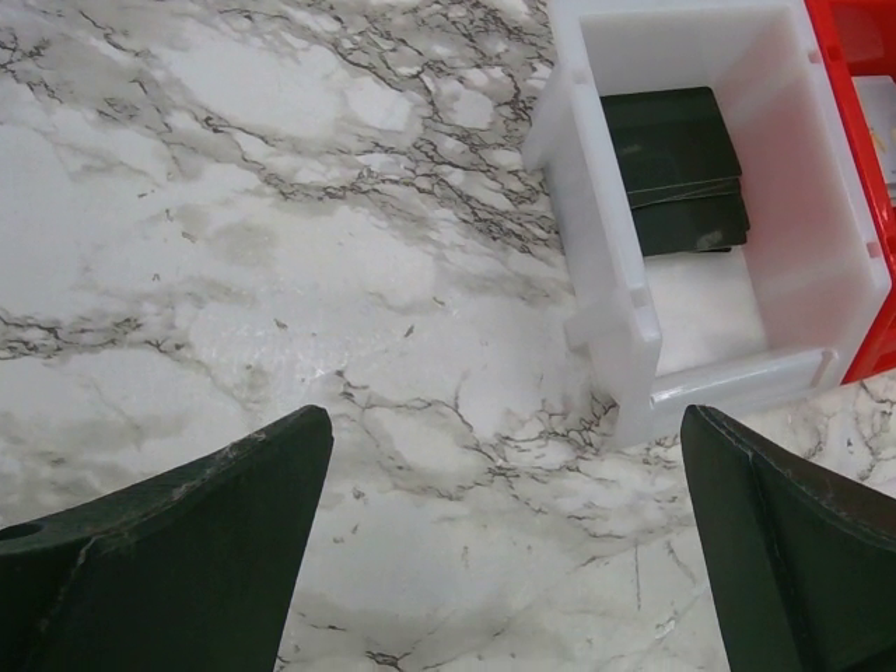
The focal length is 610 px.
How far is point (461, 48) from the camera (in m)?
0.307
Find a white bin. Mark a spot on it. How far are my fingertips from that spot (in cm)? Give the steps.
Where the fingertips would meet: pixel (508, 420), depth ≈ 14.9 cm
White bin: pixel (731, 329), depth ≈ 31.8 cm
Forward = object depth − fingertip depth = 31.8 − 14.9 = 16.9 cm
Right of the fingertips ≈ 10.9 cm
Down from the fingertips ≈ -2.6 cm
Total distance = √(forward² + right² + down²) = √(16.9² + 10.9² + (-2.6)²) = 20.3 cm
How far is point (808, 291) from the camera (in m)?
0.286
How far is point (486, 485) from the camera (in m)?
0.276
